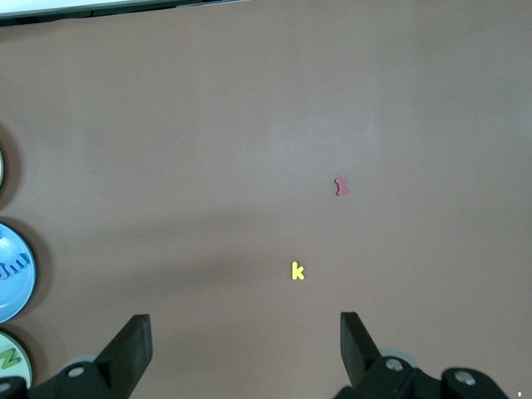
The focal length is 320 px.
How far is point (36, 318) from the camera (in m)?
0.60
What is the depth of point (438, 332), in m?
0.62
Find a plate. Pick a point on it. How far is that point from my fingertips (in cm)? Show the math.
Where the fingertips would meet: pixel (246, 317), depth ≈ 16.4 cm
Plate: pixel (17, 263), depth ≈ 58.5 cm
Ahead = object depth − fingertip depth = 58.5 − 16.4 = 42.1 cm
Right of the fingertips ≈ -44.8 cm
Down from the fingertips ≈ 5.6 cm
Distance = √(ahead² + right² + down²) = √(42.1² + (-44.8)² + 5.6²) = 61.7 cm
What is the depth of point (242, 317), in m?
0.61
